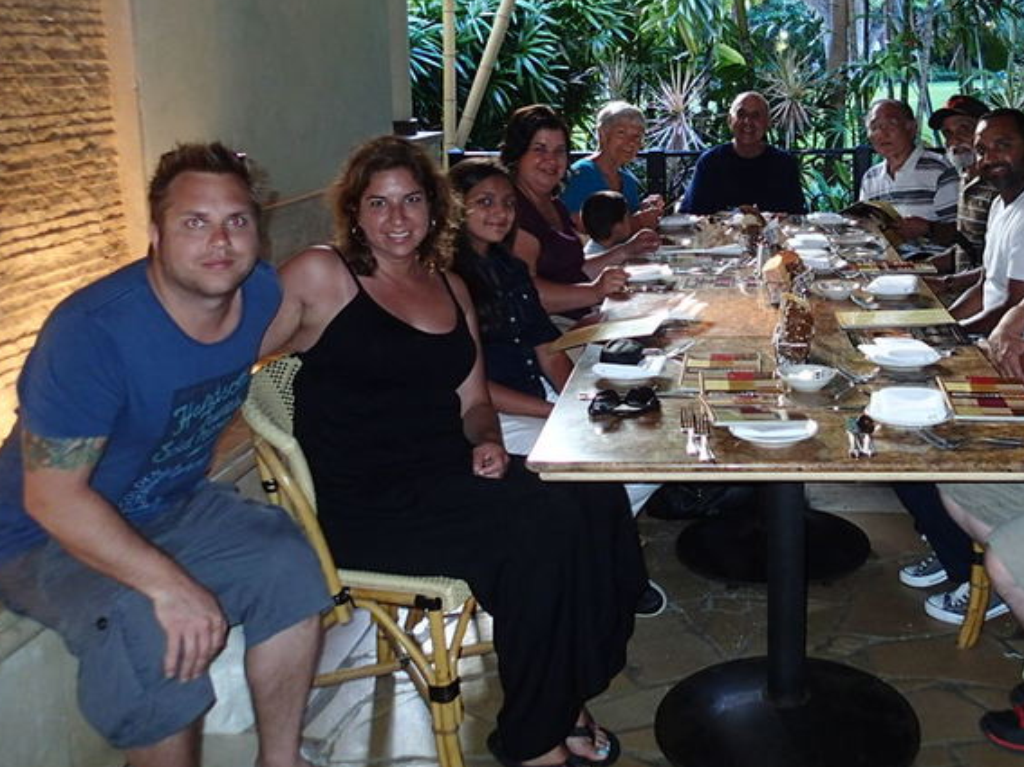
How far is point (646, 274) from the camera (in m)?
3.612
